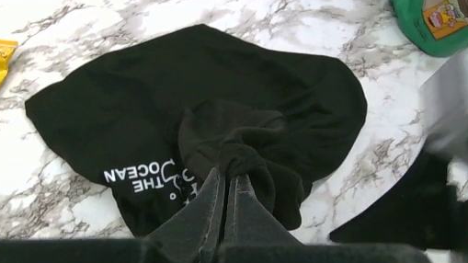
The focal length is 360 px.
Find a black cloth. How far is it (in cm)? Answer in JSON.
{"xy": [111, 119], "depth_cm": 41.5}
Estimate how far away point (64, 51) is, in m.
0.474
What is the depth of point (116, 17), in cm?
51.1
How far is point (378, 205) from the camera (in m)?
0.230
